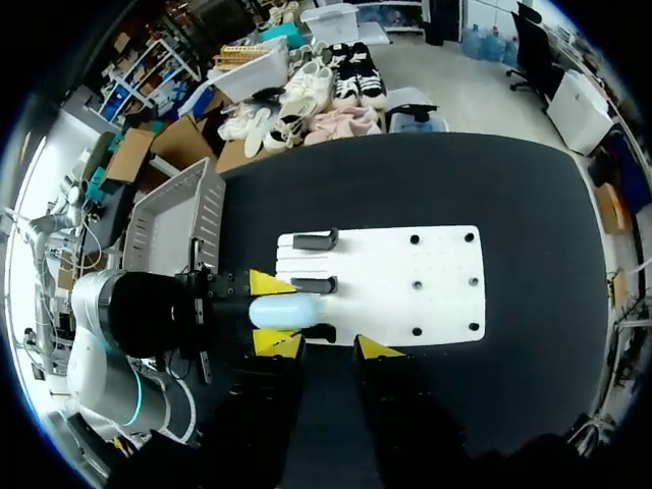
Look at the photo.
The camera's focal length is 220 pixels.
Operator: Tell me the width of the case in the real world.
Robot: 22 mm
